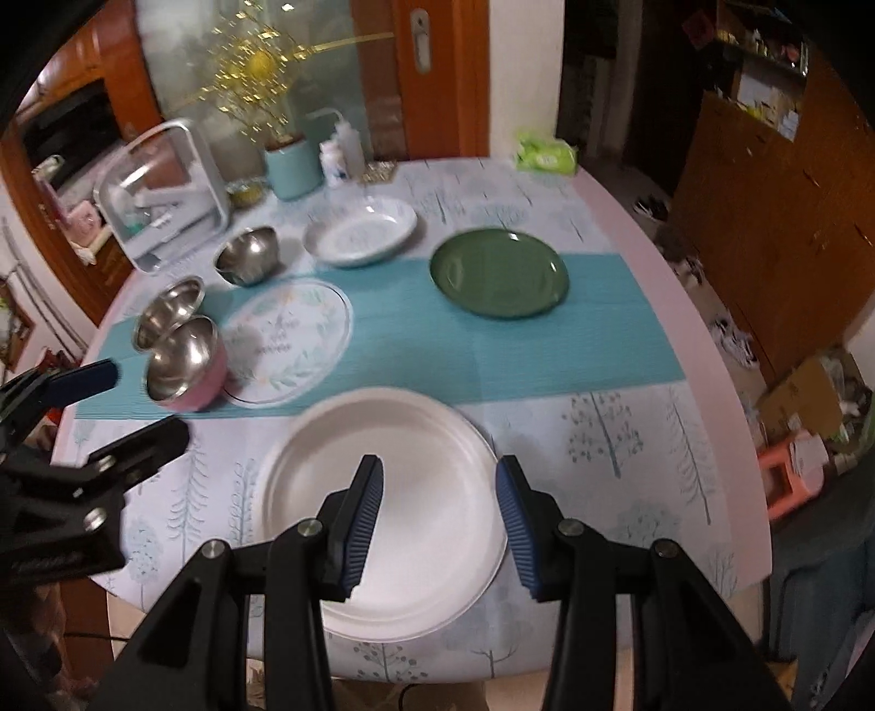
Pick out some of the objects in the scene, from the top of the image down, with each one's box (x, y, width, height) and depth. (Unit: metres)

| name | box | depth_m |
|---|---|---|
| white plastic bottle | [307, 107, 59, 72] | 0.554 |
| green tissue pack | [515, 132, 62, 43] | 0.583 |
| white plastic bottle | [320, 139, 28, 49] | 0.554 |
| teal flower pot | [264, 139, 59, 62] | 0.545 |
| white round plate | [303, 197, 114, 70] | 0.493 |
| stainless steel bowl | [214, 227, 65, 60] | 0.446 |
| green oval plate | [430, 229, 139, 90] | 0.418 |
| stainless steel bowl | [132, 276, 72, 76] | 0.412 |
| white round plate | [221, 279, 131, 128] | 0.381 |
| stainless steel bowl | [145, 316, 82, 96] | 0.333 |
| white round plate | [253, 388, 253, 255] | 0.254 |

